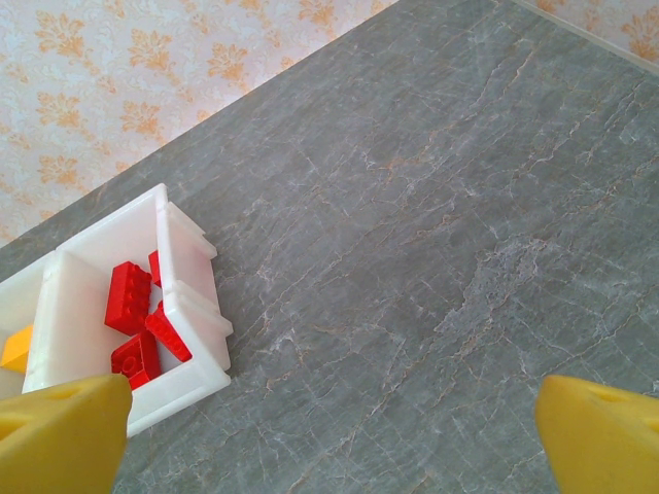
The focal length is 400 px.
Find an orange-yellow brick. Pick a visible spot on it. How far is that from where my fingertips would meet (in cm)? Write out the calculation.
Where the fingertips would meet: pixel (335, 395), depth ≈ 9.3 cm
Orange-yellow brick: pixel (16, 345), depth ≈ 38.5 cm
Ahead = object depth - fingertip depth = 38.5 - 9.3 = 29.2 cm
Right of the fingertips ≈ -30.6 cm
Down from the fingertips ≈ 6.3 cm
Distance = sqrt(ahead^2 + right^2 + down^2) = sqrt(29.2^2 + (-30.6)^2 + 6.3^2) = 42.8 cm
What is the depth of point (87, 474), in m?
0.078
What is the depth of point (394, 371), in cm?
26.7
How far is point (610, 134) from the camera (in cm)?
29.8
